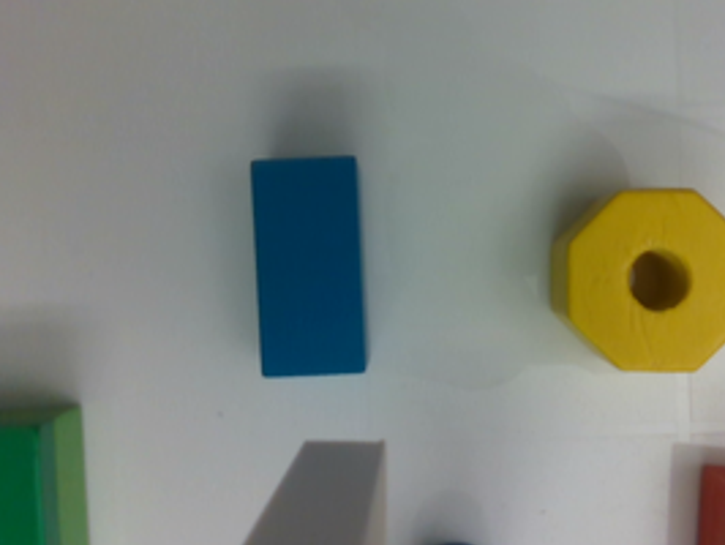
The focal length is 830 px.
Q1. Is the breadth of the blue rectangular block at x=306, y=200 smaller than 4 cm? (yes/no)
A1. yes

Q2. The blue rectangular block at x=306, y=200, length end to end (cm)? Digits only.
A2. 5.9

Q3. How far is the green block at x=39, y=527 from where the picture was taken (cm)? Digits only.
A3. 22.6

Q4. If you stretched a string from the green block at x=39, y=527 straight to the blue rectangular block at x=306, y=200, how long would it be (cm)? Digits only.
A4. 11.3

